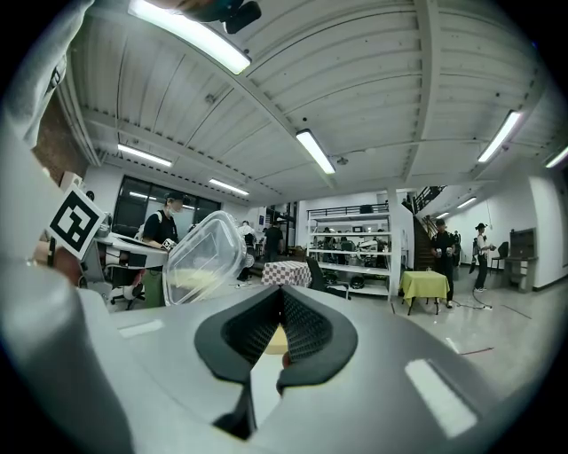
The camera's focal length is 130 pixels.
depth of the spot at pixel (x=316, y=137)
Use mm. Around 2124 millimetres.
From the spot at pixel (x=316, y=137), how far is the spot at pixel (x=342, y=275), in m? Around 3.411 metres.
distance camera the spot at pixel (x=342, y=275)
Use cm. Around 340.0 centimetres.
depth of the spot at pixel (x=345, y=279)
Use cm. Around 331.8 centimetres.
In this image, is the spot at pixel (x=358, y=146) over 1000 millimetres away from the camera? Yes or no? Yes.
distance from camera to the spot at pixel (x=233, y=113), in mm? Around 1675 millimetres.
